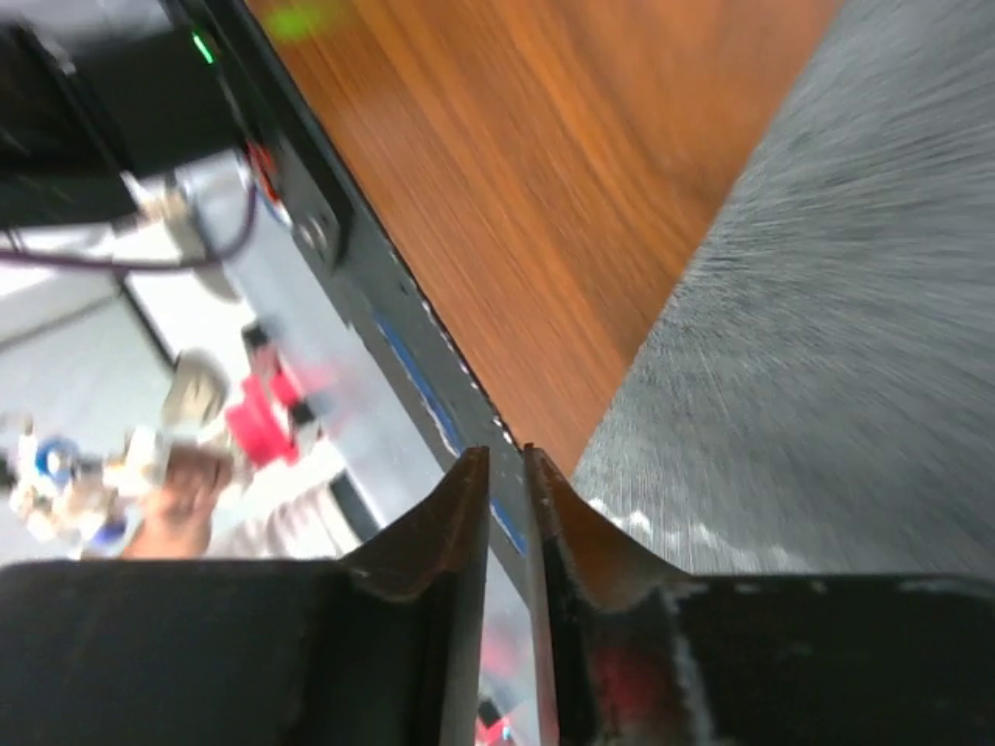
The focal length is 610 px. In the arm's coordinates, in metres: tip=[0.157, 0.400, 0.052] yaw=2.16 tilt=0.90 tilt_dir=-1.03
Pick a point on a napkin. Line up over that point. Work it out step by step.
Napkin: at (840, 358)
Going straight down, the gripper lands at: (618, 382)
Offset right in the picture ≈ 0.047 m
Offset up in the picture ≈ 0.049 m
Picture right, in the arm's axes = (cos(yaw), sin(yaw)) = (cos(2.16), sin(2.16)) = (-0.556, 0.831)
Picture up, in the arm's axes = (-sin(yaw), cos(yaw)) = (-0.831, -0.556)
Move = offset right * picture right + offset up * picture up = 0.047 * (-0.556, 0.831) + 0.049 * (-0.831, -0.556) = (-0.067, 0.012) m
Target = tip + move = (0.157, 0.400) + (-0.067, 0.012) = (0.090, 0.412) m
Length of the move = sqrt((-0.067)^2 + 0.012^2) = 0.068 m
Lined up to begin with (within 0.02 m)? 0.068 >= 0.02, so no
